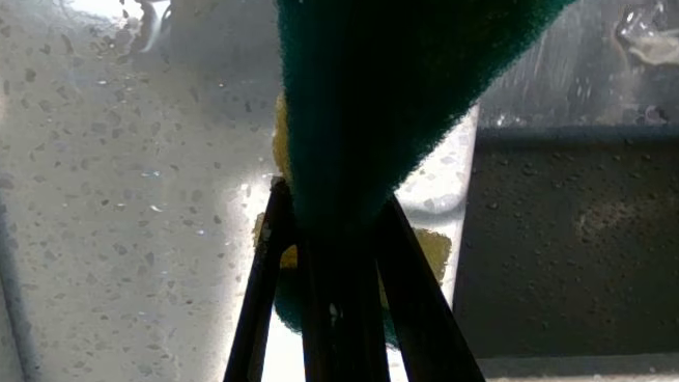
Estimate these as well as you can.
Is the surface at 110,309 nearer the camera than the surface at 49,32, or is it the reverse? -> The surface at 49,32.
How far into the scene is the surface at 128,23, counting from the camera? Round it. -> About 7 in.
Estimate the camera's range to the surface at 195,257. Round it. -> About 9 in.
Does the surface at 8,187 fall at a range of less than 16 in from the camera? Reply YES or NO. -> YES.
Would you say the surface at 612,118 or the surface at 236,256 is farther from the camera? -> The surface at 612,118.
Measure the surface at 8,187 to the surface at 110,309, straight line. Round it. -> About 2 in.
